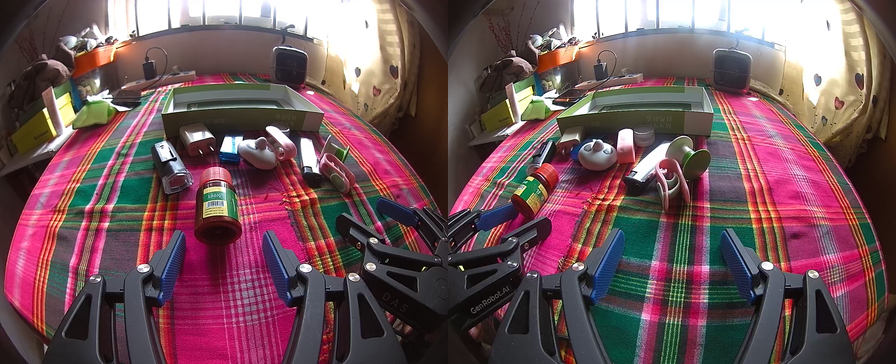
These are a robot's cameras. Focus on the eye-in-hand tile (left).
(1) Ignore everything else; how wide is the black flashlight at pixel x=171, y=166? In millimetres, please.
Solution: about 25 mm
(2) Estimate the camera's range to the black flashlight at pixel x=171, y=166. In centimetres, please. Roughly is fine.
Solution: about 15 cm
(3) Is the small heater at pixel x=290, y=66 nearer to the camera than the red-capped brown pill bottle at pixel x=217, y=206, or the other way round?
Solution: the red-capped brown pill bottle
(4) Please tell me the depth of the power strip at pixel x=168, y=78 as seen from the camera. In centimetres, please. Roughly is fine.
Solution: about 44 cm
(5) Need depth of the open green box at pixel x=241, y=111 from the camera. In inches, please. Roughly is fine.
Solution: about 8 in
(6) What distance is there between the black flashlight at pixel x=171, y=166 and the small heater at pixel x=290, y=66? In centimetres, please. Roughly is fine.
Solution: about 49 cm
